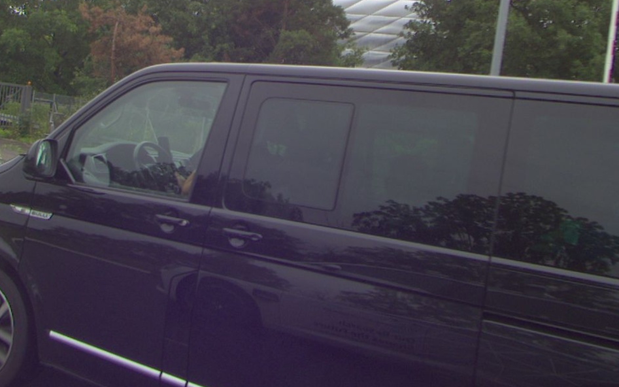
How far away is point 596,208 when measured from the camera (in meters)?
2.32

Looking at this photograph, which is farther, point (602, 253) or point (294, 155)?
point (294, 155)

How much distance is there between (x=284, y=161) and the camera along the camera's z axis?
14.9 feet

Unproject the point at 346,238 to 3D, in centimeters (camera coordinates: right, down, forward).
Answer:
(14, 17, 265)

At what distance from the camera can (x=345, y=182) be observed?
2.62 meters

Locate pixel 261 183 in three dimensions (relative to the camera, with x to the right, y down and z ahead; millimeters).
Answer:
(-275, -54, 3597)

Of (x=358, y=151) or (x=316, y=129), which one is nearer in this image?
(x=358, y=151)

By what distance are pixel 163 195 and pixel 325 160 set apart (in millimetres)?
761

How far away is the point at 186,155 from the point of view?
3.03 meters

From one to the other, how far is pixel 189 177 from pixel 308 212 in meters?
0.64

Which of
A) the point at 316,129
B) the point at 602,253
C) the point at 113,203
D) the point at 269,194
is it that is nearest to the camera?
the point at 602,253

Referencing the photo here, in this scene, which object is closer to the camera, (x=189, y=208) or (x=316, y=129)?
(x=189, y=208)

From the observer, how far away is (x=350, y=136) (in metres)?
2.64

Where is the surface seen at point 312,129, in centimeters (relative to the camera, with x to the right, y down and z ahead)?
(1, -37, 386)

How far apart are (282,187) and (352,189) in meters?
1.53

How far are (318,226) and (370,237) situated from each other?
288 millimetres

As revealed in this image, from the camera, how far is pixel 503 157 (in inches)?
98.3

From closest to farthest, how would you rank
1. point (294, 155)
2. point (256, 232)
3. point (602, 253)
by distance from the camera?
point (602, 253)
point (256, 232)
point (294, 155)

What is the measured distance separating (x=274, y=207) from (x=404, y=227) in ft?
3.58

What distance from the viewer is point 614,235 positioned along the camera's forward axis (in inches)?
89.2

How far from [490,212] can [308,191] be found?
925 millimetres

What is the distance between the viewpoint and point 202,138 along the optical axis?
2.97m

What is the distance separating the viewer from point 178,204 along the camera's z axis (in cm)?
293
